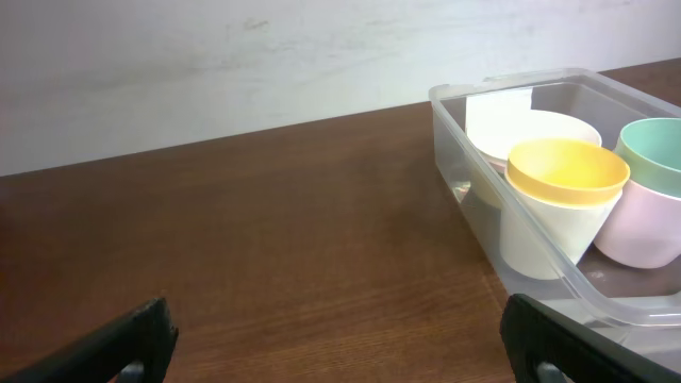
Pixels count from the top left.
<question>Estimate, in the real 3D scene, the distance from point x=464, y=46 to point x=154, y=293. A rough figure will do. Spell it out.</question>
<answer>fifty-eight centimetres</answer>
<question>What is the depth value of point x=536, y=322? A rough figure will do. Spell it out.</question>
<answer>eight centimetres</answer>
<question>how much further back is point x=353, y=323 compared to point x=548, y=243
A rough figure will do. Spell it out.</question>
<answer>eight centimetres</answer>
<question>How much distance separates the camera from point x=154, y=293? A rough figure will do. Spell it out.</question>
<answer>thirty-three centimetres</answer>
<question>How far away from the viewer does point x=89, y=171 sit? A rough figure will do. Spell it out.</question>
<answer>fifty-eight centimetres</answer>
<question>Straight-line distance, point x=536, y=322 to point x=353, y=323? A rough figure will do. Spell it out.</question>
<answer>twenty-two centimetres</answer>
<question>What is the distance between the camera and point x=80, y=22? A rough figure will do. Spell it out.</question>
<answer>fifty centimetres</answer>
